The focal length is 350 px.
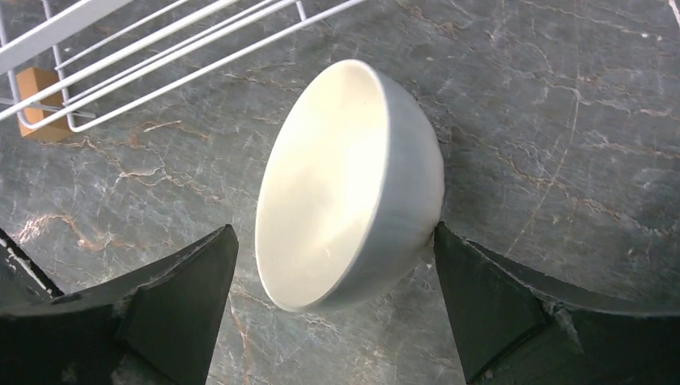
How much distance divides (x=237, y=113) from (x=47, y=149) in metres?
0.178

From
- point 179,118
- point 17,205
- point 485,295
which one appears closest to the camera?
point 485,295

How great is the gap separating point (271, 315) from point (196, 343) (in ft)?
0.440

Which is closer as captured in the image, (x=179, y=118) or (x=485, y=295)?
(x=485, y=295)

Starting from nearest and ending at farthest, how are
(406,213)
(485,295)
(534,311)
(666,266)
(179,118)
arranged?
(534,311) < (485,295) < (406,213) < (666,266) < (179,118)

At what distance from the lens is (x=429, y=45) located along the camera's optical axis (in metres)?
0.220

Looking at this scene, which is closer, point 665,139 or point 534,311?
point 534,311

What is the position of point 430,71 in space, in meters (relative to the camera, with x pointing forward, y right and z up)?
(0.219, 0.056, 0.076)

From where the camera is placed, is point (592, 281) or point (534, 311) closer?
point (534, 311)

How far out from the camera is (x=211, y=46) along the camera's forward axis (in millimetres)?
257

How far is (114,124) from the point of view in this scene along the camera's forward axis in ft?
0.900

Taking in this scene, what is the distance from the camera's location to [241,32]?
0.251 meters

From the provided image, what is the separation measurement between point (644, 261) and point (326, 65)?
21.7 centimetres

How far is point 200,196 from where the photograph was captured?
0.828 ft

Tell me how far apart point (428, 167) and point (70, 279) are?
0.298 m

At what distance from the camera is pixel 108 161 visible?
274mm

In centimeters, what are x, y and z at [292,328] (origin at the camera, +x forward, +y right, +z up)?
(23.1, -3.1, -9.0)

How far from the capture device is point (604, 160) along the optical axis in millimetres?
194

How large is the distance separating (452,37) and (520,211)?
0.373 feet

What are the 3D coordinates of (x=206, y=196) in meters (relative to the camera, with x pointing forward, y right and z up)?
(0.251, -0.097, -0.003)

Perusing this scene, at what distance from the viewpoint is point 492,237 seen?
0.205 m

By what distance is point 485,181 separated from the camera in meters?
0.208

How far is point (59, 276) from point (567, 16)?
40.5cm
